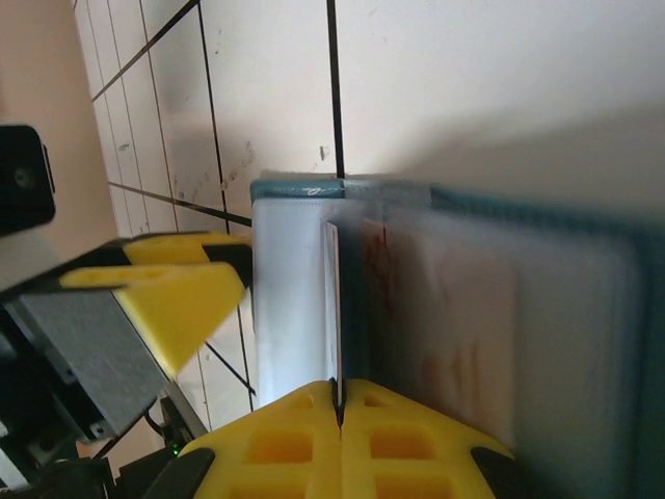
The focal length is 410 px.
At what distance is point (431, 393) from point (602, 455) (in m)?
0.04

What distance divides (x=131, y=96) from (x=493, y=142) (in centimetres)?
33.1

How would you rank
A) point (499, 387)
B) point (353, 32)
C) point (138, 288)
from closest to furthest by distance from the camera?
1. point (499, 387)
2. point (353, 32)
3. point (138, 288)

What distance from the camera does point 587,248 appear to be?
0.222 feet

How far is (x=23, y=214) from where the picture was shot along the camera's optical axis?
0.544 feet

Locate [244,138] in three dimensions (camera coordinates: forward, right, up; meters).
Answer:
(0.174, -0.037, 0.049)

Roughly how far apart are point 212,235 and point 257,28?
0.09m

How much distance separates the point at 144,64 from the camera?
0.28 metres

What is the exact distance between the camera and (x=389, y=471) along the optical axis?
5.8cm

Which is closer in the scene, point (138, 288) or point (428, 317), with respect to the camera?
point (428, 317)

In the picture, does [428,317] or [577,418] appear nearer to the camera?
[577,418]

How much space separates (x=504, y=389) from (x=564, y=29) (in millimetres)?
66

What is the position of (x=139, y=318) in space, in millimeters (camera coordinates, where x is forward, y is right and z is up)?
(131, -62, -21)

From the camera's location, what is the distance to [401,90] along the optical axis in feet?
0.32

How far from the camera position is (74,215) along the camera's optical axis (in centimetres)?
57.6

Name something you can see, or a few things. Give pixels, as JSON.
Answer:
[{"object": "thin pale plastic card", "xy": [334, 300]}]

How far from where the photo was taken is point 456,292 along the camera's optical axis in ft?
0.29

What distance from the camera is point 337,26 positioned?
11.2cm
